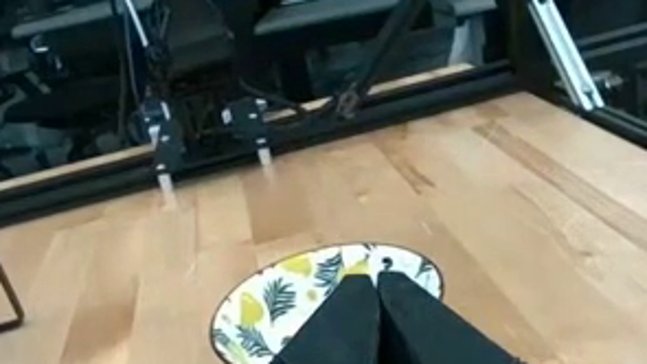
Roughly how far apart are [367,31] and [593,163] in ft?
2.258

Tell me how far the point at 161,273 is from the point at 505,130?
1.161ft

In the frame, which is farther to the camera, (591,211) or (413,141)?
(413,141)

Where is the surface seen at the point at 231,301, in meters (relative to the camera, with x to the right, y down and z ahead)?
(-0.050, 0.065, 0.385)

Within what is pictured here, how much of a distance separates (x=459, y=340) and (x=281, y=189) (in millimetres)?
595

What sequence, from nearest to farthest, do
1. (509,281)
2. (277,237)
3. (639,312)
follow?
(639,312), (509,281), (277,237)

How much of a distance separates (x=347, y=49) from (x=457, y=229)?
2.488 feet

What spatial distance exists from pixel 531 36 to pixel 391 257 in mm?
461

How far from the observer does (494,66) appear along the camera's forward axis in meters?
0.830

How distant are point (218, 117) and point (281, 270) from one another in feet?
1.227

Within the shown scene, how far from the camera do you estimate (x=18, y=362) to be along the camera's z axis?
47.7 centimetres

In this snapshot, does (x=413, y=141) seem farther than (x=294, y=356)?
Yes

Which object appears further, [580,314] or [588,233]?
[588,233]

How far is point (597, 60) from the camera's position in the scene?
0.804 m

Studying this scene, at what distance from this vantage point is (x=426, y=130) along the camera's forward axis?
74.2cm

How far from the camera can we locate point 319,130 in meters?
0.777

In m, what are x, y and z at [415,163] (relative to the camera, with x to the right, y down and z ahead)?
(0.086, -0.017, 0.668)

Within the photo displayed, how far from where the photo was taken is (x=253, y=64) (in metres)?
1.219

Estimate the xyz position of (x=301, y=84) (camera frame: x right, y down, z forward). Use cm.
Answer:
(-3.9, -16.9, 123.7)

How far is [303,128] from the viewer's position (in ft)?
2.556

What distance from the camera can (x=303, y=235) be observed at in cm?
56.8

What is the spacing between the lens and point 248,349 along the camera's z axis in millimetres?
374

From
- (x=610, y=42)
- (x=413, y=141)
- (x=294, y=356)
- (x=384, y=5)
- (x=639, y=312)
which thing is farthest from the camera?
(x=384, y=5)
